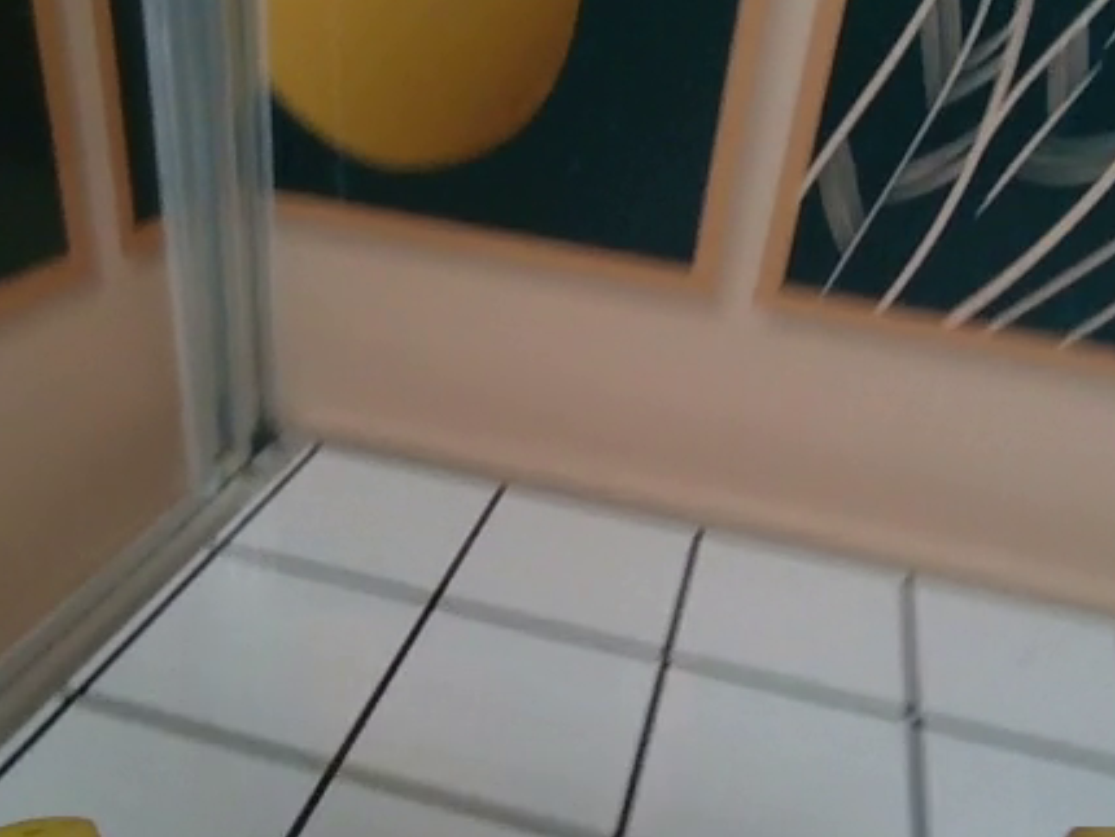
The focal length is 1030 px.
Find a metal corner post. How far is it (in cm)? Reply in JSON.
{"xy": [224, 159], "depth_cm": 49.3}
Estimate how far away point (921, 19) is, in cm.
41.3
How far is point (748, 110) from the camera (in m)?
0.445
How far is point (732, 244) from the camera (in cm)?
47.5
